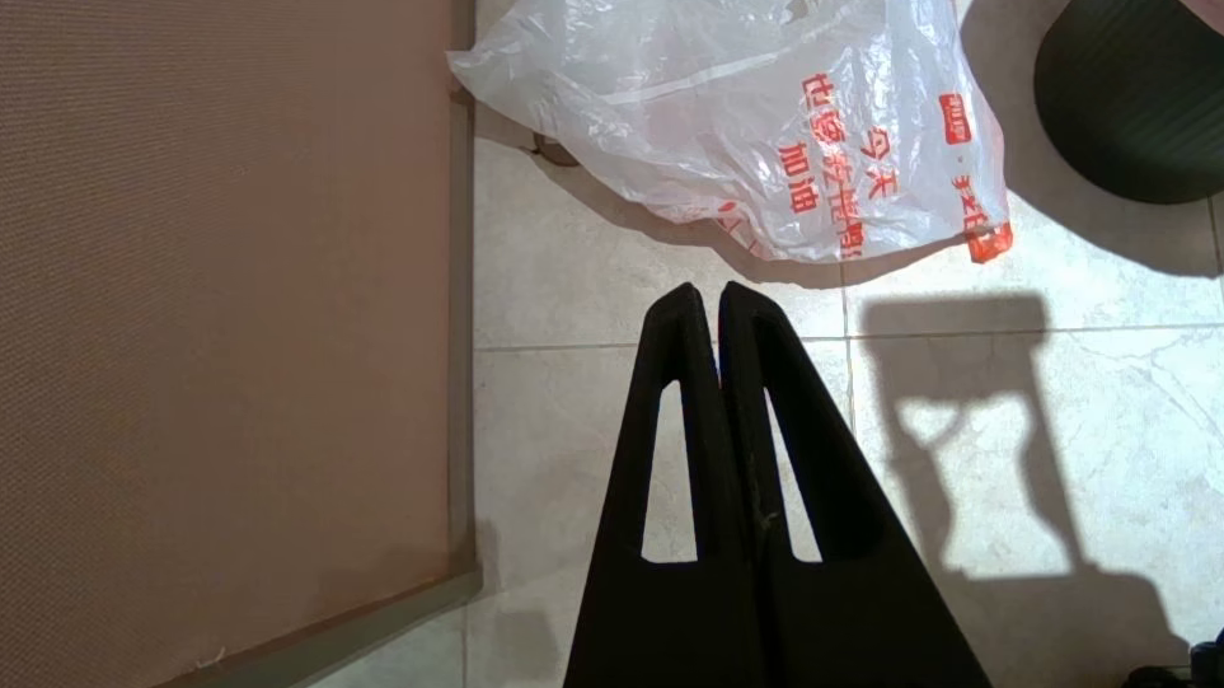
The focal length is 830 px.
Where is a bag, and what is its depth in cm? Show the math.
Pixel: (723, 50)
Endpoints: (454, 71), (969, 71)
Apparent size = 969 - 454 = 515 px
Physical size: about 37.7 cm
Distance = focal length * physical size / apparent size = 830 * 37.7 / 515 = 60.8 cm
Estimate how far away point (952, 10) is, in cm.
60.8
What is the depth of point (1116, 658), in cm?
61.9
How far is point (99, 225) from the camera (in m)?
0.285
